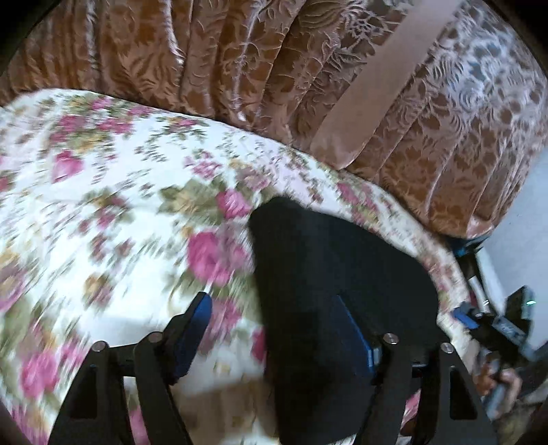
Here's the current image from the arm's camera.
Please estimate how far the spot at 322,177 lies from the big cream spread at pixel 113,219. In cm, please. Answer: 40.7 cm or so.
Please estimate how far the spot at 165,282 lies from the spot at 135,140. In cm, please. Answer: 23.9 cm or so.
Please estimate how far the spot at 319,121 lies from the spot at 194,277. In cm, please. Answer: 44.9 cm or so.
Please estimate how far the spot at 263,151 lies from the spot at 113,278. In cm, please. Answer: 34.4 cm or so.
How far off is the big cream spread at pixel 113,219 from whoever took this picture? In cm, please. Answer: The big cream spread at pixel 113,219 sits about 17.9 cm away.
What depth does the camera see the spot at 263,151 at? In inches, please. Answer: Its depth is about 15.4 in.
